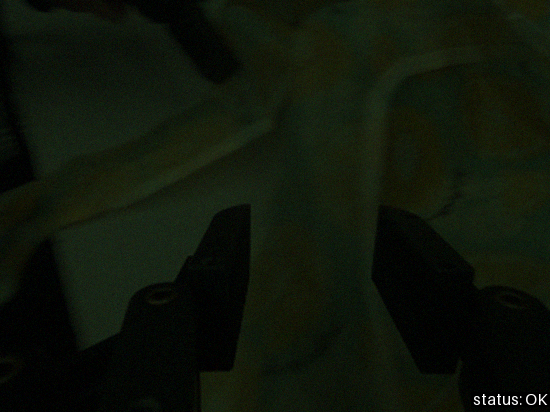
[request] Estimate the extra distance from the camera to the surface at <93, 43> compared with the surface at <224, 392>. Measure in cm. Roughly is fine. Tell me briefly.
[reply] 14 cm.
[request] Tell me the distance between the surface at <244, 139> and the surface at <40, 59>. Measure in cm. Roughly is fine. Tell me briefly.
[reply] Best guess: 19 cm.
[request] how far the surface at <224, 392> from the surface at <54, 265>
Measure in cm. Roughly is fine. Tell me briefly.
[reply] Roughly 11 cm.
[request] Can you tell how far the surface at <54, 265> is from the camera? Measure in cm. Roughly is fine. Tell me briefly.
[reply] 19 cm, roughly.
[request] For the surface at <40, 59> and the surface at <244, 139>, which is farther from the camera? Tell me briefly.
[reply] Probably the surface at <40, 59>.
